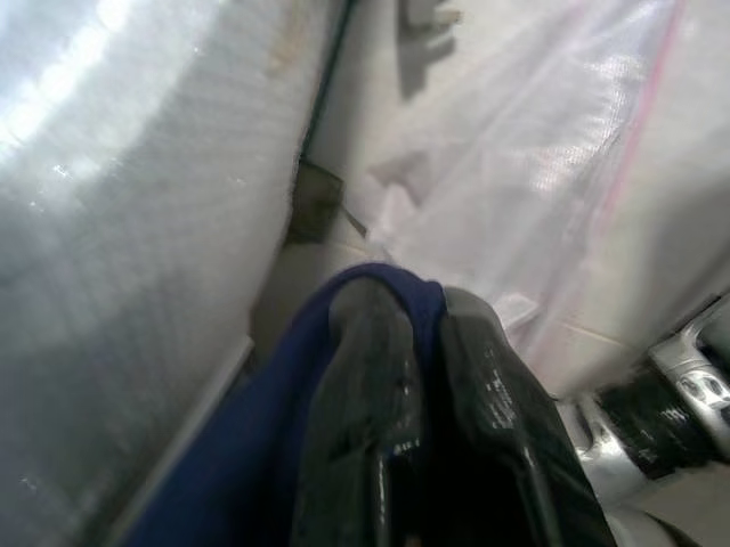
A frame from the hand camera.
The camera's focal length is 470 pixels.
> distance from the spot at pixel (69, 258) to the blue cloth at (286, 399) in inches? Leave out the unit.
2.6
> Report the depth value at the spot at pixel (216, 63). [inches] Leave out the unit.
5.7
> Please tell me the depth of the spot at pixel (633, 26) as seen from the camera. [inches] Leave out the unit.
11.7
